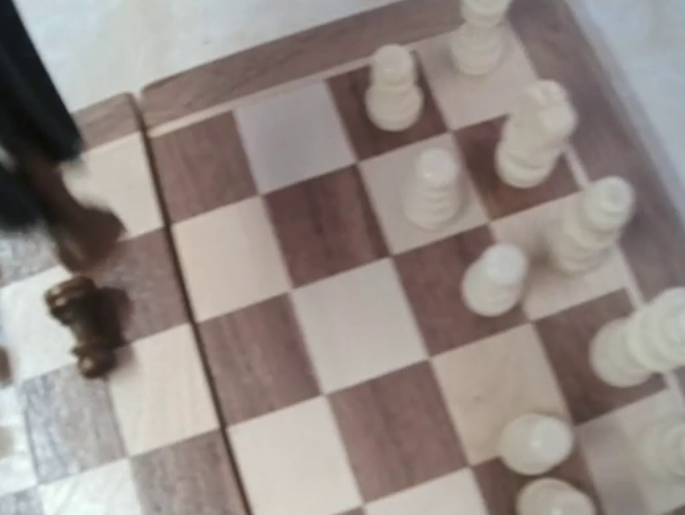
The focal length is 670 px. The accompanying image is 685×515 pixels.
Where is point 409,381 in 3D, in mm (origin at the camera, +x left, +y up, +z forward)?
(-18, -33, 178)

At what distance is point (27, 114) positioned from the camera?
0.114 m

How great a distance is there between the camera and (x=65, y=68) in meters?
0.249

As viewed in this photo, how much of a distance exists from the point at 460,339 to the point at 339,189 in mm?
56

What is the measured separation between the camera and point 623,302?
18.0 centimetres

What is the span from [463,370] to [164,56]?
16.1 centimetres

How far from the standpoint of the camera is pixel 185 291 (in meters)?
0.191

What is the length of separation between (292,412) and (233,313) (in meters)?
0.033

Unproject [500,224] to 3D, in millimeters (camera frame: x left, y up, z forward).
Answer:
(-45, 9, 189)

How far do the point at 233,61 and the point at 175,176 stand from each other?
4.3cm

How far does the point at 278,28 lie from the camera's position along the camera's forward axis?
9.64 inches

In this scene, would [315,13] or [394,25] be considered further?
[315,13]

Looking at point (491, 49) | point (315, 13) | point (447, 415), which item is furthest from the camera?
point (315, 13)

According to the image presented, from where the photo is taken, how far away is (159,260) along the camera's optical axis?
7.64 inches

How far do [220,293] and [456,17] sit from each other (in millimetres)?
115

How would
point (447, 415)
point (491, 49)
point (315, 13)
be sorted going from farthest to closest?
point (315, 13), point (491, 49), point (447, 415)

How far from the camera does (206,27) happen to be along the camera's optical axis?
0.814ft

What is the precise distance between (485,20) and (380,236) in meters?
0.067

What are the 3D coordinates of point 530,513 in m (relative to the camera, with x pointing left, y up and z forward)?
(-0.047, -0.064, 0.158)

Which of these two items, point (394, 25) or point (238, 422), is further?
point (394, 25)

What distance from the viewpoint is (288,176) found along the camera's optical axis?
0.651ft

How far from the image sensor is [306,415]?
178 mm
